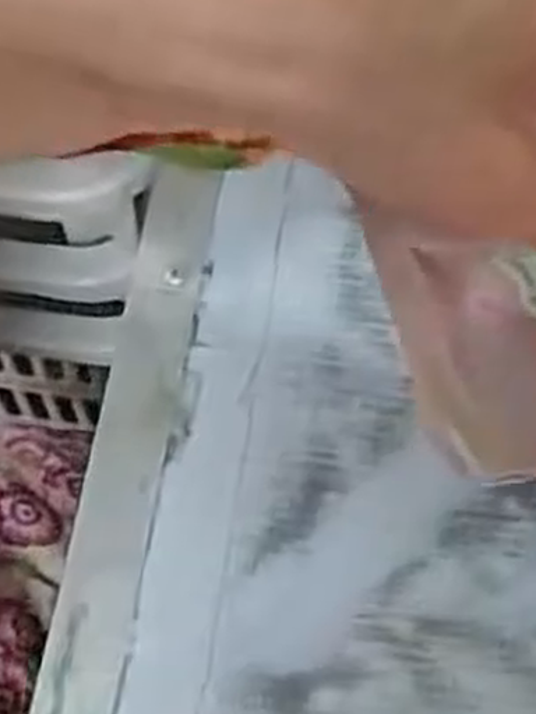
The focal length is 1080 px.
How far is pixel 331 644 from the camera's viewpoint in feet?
1.092

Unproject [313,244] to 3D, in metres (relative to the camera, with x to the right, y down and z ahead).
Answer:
(0.017, -0.041, 0.407)

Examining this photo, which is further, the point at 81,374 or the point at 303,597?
the point at 81,374

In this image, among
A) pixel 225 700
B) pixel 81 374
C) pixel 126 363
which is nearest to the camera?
pixel 225 700

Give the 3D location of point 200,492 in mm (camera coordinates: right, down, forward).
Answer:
(-22, 45, 358)

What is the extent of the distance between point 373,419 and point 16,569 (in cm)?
16.4

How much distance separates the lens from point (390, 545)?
1.141ft

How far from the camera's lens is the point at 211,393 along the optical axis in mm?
377

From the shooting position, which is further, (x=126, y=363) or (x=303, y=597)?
(x=126, y=363)

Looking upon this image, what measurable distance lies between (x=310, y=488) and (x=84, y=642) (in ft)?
0.289

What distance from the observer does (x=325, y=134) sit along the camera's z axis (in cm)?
21.3

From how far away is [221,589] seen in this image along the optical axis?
0.341 m

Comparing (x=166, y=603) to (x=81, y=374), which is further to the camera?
(x=81, y=374)

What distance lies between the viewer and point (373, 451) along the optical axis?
36.5 centimetres

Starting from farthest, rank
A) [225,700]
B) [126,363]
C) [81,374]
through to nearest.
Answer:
[81,374] → [126,363] → [225,700]

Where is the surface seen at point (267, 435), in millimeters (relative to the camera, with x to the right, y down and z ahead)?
(0, 27, 369)

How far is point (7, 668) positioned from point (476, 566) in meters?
0.181

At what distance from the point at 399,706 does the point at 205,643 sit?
0.207 ft

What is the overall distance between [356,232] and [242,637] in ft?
0.523

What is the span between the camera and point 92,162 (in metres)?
0.434

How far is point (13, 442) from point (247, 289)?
0.136 m

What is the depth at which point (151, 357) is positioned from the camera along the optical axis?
37.7cm

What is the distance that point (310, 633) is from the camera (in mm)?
334
